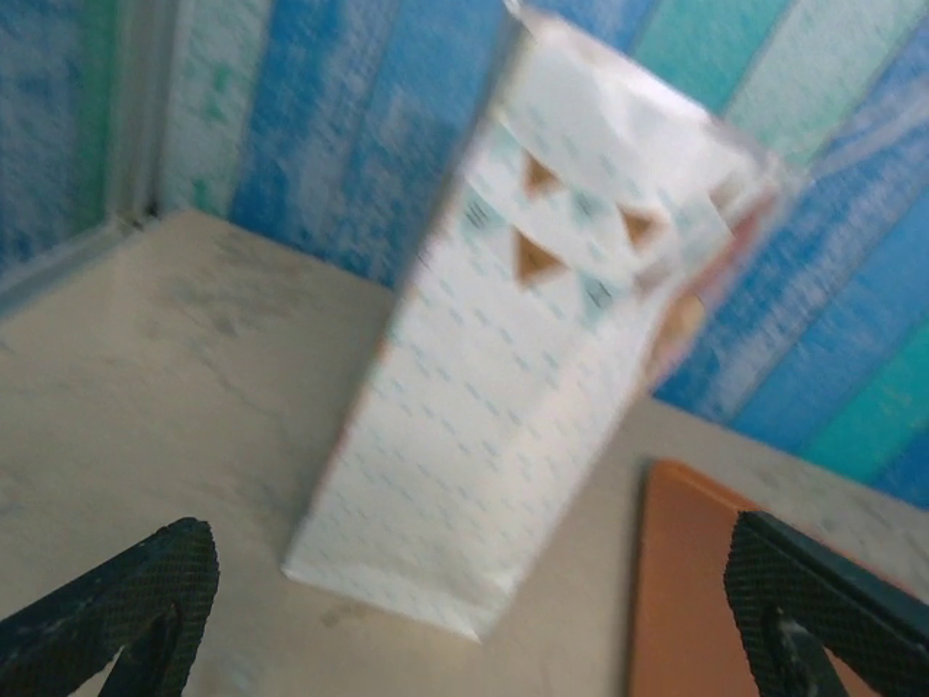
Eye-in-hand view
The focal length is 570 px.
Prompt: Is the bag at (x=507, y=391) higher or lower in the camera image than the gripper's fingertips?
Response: higher

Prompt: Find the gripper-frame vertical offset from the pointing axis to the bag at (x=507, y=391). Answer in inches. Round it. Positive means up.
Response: -1

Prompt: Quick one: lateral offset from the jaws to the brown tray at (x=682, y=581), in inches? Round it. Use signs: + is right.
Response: +6

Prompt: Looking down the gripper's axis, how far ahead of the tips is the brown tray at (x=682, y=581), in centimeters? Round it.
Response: 21

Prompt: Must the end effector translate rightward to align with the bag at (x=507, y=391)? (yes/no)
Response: yes

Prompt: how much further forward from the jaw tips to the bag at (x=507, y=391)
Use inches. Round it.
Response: 4

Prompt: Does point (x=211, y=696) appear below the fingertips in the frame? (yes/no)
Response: yes

